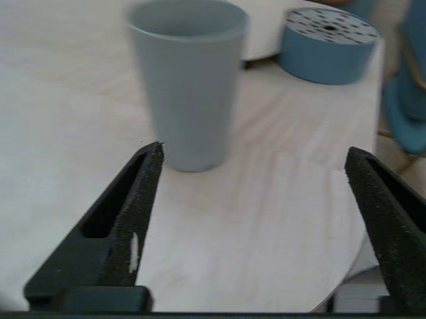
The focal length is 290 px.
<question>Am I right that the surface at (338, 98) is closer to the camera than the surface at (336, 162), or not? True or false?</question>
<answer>false</answer>
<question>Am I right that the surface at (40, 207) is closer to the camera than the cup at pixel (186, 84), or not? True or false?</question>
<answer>false</answer>
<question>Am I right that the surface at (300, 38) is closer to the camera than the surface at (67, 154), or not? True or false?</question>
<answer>false</answer>
